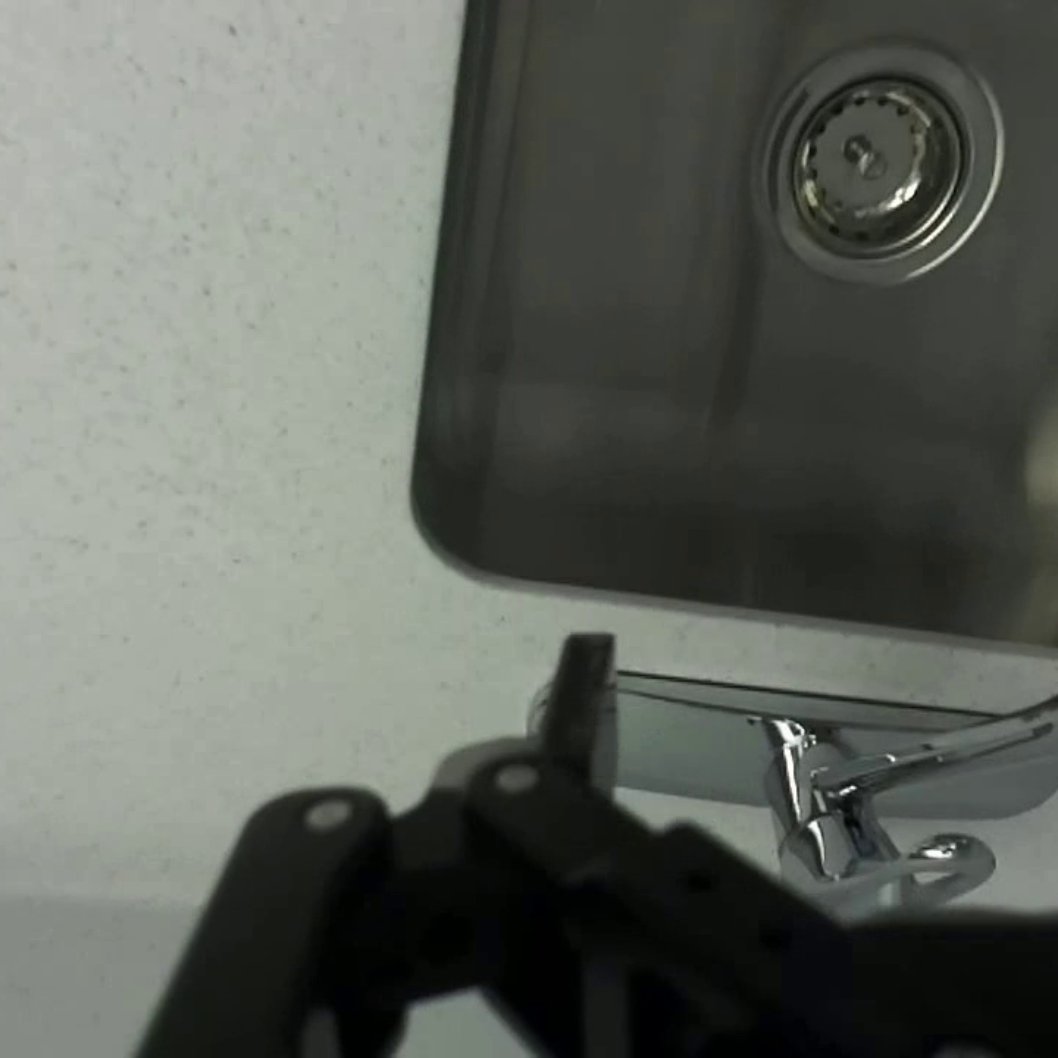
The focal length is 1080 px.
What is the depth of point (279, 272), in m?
0.361
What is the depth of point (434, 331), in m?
0.382
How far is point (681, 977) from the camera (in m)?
0.085
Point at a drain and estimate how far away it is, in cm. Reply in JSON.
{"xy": [880, 166], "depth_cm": 53.0}
